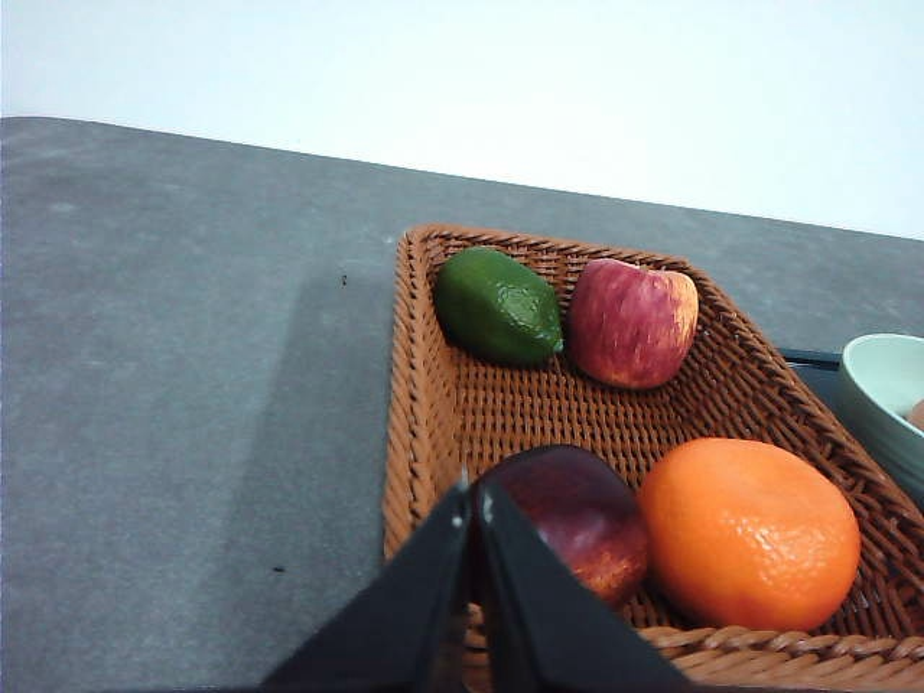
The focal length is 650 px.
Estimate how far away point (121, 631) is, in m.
0.218
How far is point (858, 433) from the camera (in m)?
0.333
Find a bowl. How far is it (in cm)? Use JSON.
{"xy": [881, 376], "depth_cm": 39.1}
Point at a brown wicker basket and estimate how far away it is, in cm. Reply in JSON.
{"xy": [464, 412], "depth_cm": 33.7}
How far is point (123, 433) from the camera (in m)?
0.297
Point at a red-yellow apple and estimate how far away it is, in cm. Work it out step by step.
Pixel: (633, 314)
Edges: (569, 313), (691, 337)
Apparent span = √((691 - 569)² + (337 - 313)²) = 124 px
Actual span ≈ 6.6 cm
Distance from the camera = focal length × actual span / apparent span = 650 × 6.6 / 124 = 34.6 cm
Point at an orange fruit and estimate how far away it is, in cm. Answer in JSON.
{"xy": [752, 534], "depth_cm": 21.6}
